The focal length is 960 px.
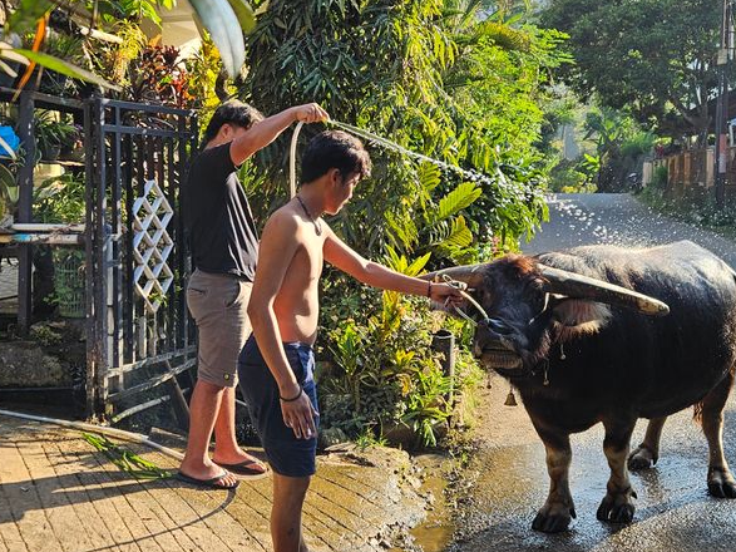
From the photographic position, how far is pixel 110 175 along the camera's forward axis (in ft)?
16.7

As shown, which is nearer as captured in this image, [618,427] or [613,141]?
[618,427]

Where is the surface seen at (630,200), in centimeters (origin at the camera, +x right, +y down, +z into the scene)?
(865, -252, 3169)

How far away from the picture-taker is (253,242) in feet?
15.4

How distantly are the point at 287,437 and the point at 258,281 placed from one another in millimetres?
532

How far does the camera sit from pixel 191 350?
5950mm

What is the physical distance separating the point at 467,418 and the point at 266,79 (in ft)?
8.56

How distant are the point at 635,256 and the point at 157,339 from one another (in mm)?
2754

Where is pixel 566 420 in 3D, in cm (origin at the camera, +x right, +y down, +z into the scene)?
(92, 67, 451)

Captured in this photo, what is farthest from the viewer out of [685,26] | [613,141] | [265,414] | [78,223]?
[613,141]

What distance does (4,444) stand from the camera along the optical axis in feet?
15.5

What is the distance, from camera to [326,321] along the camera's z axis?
19.7 ft

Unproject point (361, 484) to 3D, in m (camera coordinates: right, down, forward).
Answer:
(-0.03, 1.04, 4.81)

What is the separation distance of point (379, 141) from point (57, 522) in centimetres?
218

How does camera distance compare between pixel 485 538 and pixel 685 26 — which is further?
pixel 685 26

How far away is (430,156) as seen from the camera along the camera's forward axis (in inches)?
257

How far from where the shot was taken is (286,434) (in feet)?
10.6

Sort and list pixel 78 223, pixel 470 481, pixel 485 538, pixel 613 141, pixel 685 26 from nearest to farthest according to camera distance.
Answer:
1. pixel 485 538
2. pixel 470 481
3. pixel 78 223
4. pixel 685 26
5. pixel 613 141

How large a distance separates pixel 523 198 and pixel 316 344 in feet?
11.5

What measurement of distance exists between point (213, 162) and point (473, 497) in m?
2.17

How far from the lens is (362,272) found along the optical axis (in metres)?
3.70

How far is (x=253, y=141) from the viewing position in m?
4.32
